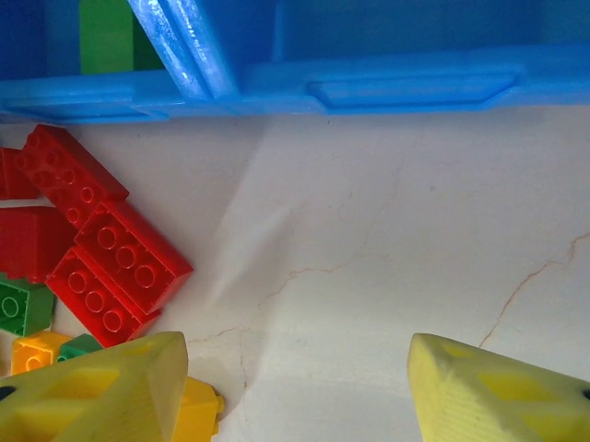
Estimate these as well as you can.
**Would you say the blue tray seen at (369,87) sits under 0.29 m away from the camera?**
Yes

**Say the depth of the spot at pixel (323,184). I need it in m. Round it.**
0.20 m

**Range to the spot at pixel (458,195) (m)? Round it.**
0.18 m

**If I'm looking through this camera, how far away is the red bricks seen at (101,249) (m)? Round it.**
0.21 m

